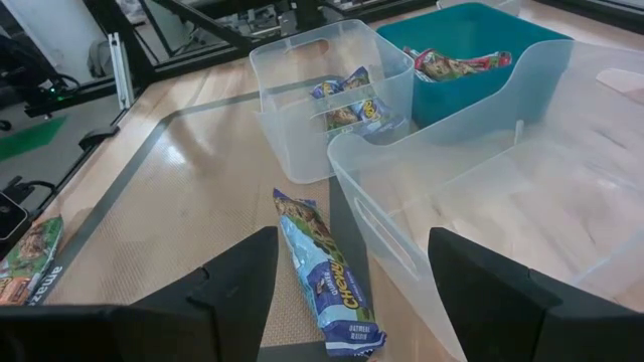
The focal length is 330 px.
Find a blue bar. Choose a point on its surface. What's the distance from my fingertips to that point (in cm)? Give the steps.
Where the fingertips would meet: pixel (354, 238), depth ~ 10.9 cm
Blue bar: pixel (327, 277), depth ~ 19.2 cm
Forward = object depth - fingertip depth = 19.2 - 10.9 = 8.3 cm
Right of the fingertips ~ -0.8 cm
Down from the fingertips ~ 3.7 cm
Total distance = sqrt(forward**2 + right**2 + down**2) = sqrt(8.3**2 + (-0.8)**2 + 3.7**2) = 9.1 cm
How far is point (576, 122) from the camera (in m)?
0.273
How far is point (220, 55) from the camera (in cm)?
67.0
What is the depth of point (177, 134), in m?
0.462
